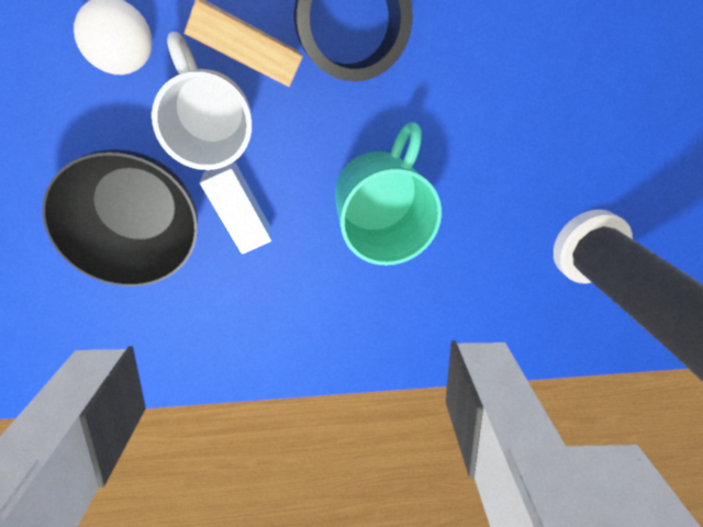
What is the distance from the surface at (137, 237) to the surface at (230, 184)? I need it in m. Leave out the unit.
0.12
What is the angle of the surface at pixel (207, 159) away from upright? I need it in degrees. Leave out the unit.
3
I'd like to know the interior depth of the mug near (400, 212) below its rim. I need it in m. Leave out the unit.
0.07
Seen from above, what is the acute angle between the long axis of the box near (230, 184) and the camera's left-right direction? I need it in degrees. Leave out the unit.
68
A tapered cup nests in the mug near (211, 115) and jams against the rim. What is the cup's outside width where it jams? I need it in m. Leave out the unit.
0.07
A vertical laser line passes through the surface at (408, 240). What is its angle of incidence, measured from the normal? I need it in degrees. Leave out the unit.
87
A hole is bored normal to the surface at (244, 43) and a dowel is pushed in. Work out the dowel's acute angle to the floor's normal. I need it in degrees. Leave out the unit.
0
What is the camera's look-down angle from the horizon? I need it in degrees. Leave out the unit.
61
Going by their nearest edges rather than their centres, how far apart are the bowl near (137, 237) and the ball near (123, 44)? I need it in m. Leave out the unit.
0.06
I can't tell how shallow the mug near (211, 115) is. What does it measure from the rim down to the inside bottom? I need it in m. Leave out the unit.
0.06
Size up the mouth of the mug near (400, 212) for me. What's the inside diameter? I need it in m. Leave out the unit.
0.09
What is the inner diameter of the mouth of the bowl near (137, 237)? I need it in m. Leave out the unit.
0.13
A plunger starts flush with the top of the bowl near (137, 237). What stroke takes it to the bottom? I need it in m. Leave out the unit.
0.05
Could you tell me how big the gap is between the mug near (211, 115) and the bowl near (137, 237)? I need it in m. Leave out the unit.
0.02
